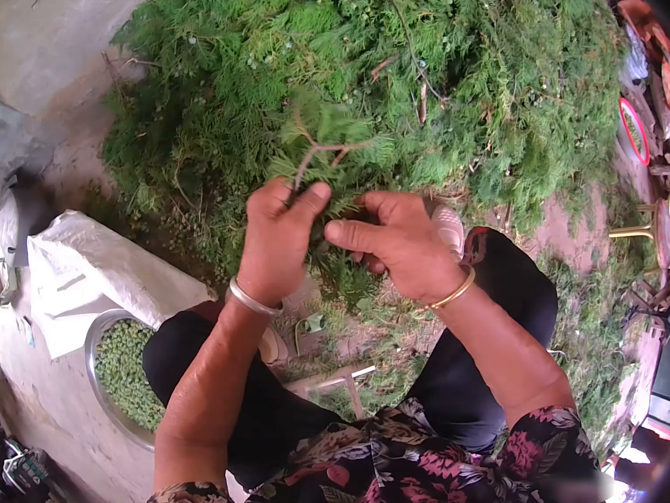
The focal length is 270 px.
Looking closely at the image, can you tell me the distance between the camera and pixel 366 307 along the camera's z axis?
681 millimetres

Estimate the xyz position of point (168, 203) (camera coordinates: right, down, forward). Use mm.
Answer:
(-486, -138, 687)

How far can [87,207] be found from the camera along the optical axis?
69.5cm

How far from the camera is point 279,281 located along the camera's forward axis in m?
0.23

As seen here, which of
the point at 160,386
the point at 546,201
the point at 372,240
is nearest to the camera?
the point at 372,240

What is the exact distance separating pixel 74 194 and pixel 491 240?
1360 mm

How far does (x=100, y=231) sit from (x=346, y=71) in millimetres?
760

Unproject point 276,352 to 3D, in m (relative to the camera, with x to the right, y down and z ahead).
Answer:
(-0.133, 0.238, 0.601)

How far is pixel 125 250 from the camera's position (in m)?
0.57

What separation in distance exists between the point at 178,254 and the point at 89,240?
28.0 centimetres

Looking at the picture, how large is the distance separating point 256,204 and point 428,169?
0.56 meters

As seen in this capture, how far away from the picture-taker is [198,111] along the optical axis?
0.50m

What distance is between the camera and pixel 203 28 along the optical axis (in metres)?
0.40

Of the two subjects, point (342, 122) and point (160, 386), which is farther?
point (160, 386)

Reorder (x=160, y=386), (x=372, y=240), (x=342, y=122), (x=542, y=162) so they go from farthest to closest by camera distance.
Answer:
(x=542, y=162) > (x=160, y=386) > (x=342, y=122) > (x=372, y=240)

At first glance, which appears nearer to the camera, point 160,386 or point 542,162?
point 160,386

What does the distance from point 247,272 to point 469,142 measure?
592 millimetres

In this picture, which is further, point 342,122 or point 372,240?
point 342,122

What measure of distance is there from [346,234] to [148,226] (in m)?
0.74

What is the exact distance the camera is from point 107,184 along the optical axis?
69.0cm

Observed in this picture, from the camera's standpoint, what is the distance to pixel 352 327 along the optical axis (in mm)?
688

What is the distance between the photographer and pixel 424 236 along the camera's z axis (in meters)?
0.21

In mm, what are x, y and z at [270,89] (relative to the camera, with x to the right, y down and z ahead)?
(-127, -334, 481)
